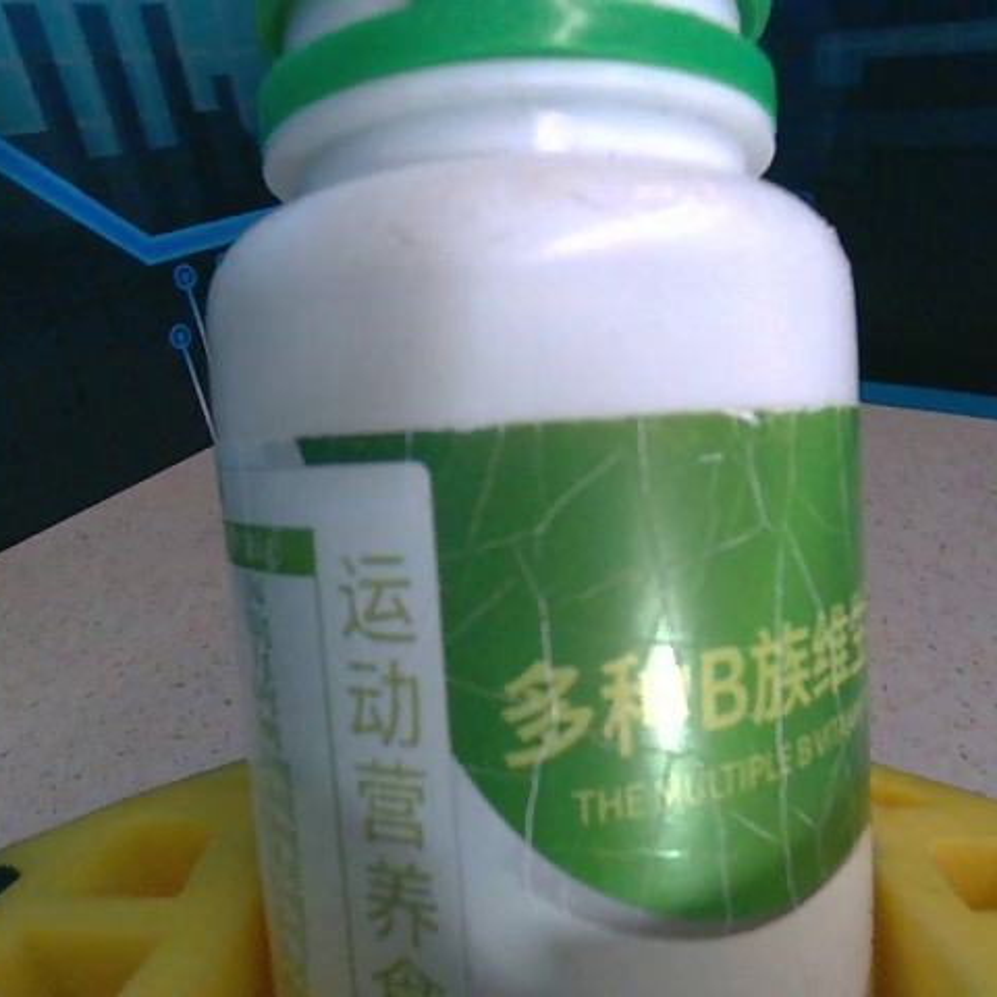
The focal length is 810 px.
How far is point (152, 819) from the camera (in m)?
0.072
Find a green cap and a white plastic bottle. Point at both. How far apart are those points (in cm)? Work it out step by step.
Green cap: at (430, 32), depth ~ 5.1 cm
White plastic bottle: at (536, 364), depth ~ 4.8 cm
Offset across the image ~ 2.3 cm
Depth offset = 5.1 - 4.8 = 0.3 cm
Straight-line distance = sqrt(offset across the image**2 + depth offset**2) = sqrt(2.3**2 + 0.3**2) = 2.3 cm
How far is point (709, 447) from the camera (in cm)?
5.1
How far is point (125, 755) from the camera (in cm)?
33.9
